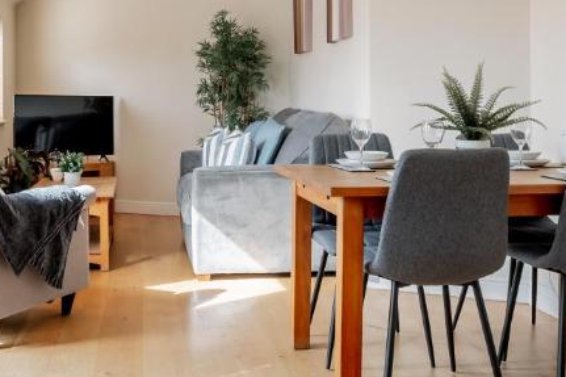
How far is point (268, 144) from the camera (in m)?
5.090
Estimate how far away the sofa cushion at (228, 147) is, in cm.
521.9
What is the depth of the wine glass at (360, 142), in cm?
305.3
